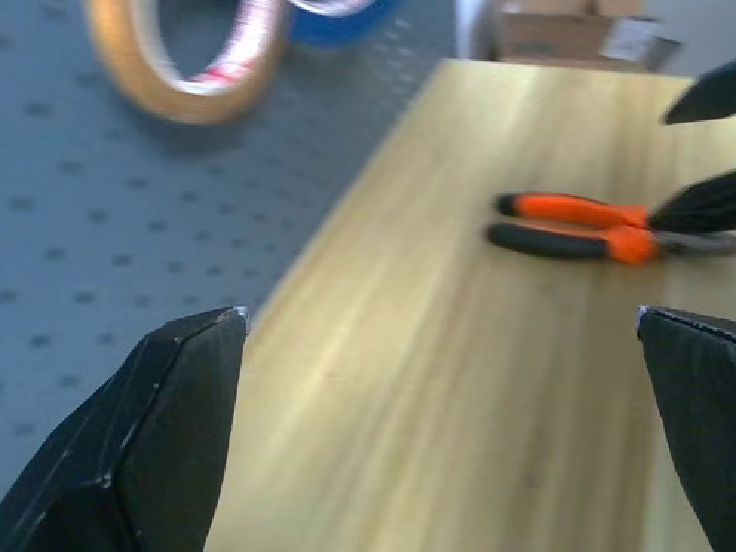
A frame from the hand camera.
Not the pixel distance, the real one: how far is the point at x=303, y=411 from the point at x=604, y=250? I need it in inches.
8.3in

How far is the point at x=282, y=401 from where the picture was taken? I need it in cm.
32.4cm

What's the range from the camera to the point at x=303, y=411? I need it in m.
0.318m

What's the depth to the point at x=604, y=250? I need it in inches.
14.3in

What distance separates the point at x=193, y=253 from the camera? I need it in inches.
12.0in

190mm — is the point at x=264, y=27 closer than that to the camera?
No

